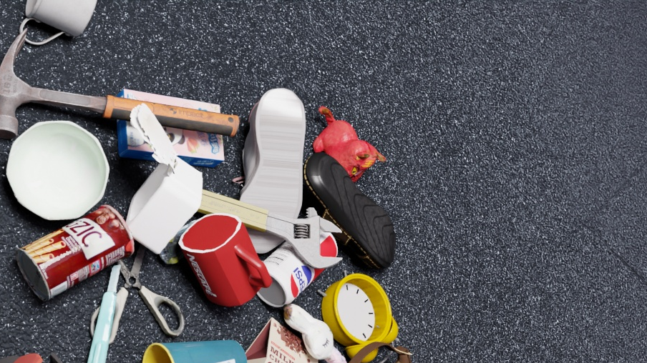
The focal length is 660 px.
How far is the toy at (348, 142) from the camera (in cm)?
106.8
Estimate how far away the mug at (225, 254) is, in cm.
86.2
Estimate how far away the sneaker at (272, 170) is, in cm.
97.2
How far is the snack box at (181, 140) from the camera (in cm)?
92.1
